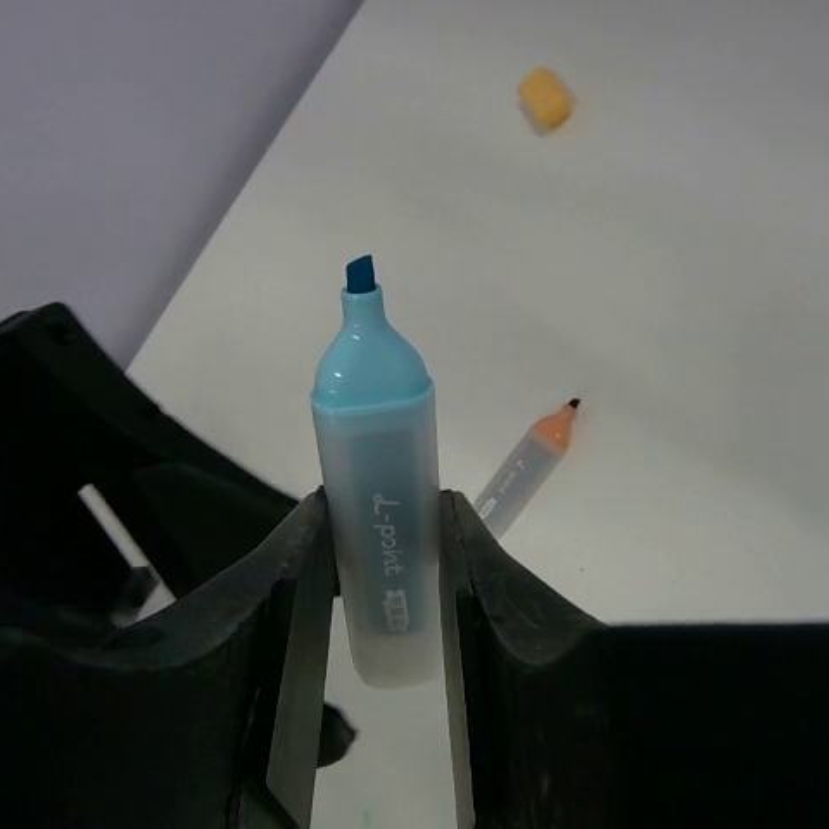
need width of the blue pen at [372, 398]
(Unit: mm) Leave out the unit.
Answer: 23
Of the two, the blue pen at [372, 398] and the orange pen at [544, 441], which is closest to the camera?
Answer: blue pen
